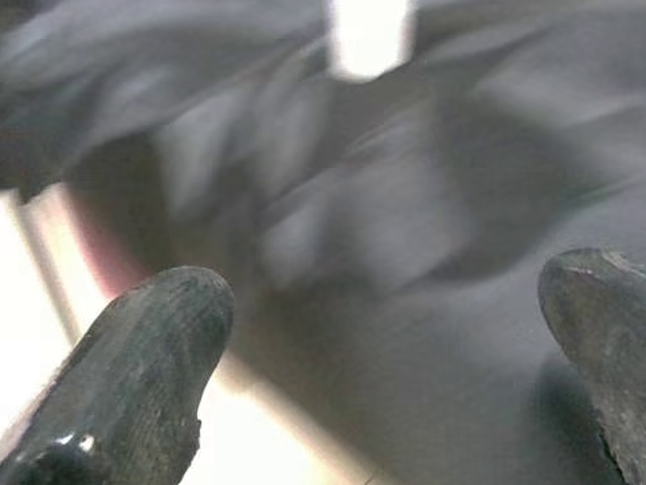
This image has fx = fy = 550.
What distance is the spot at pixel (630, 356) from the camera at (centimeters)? 7.4cm.
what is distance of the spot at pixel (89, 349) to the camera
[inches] 2.8in.
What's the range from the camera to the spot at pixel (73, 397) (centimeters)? 6.2cm.
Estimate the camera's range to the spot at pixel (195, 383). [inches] 3.3in.
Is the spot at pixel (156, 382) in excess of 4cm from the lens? Yes.
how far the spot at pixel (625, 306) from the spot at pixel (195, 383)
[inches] 2.5in.
